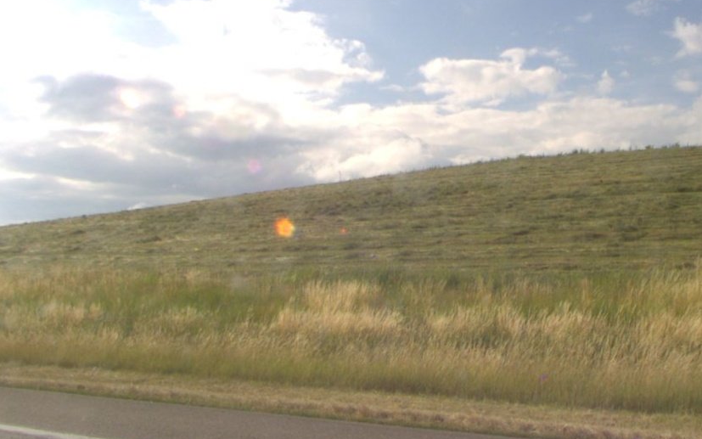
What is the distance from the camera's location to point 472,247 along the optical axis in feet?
126

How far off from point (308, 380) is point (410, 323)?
22.4 ft

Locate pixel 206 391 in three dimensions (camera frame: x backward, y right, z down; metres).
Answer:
(-14.89, -2.53, 2.92)

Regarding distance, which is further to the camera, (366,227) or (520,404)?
(366,227)

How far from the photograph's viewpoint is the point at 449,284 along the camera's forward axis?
2789cm

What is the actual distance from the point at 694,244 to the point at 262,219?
130 ft

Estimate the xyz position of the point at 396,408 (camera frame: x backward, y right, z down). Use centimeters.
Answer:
(-1209, 68, 266)

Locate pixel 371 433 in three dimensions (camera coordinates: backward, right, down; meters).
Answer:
(-9.73, 0.24, 2.43)

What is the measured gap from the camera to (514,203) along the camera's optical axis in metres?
53.8

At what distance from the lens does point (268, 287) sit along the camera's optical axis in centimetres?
2883

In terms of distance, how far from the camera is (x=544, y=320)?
21.0 meters

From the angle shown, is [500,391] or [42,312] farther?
[42,312]

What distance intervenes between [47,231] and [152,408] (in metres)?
72.4

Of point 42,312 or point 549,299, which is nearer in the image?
point 549,299

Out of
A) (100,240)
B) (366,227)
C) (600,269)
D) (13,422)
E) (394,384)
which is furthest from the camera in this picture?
(100,240)

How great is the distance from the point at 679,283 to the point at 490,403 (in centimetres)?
1156

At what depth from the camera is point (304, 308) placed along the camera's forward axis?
2573 centimetres

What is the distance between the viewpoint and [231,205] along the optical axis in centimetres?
8101

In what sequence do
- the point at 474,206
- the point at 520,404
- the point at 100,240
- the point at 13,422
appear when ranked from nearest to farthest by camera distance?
the point at 13,422
the point at 520,404
the point at 474,206
the point at 100,240

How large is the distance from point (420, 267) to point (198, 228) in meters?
33.0

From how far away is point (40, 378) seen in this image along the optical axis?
1631cm

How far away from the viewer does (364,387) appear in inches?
572

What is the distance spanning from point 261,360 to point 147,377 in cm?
239
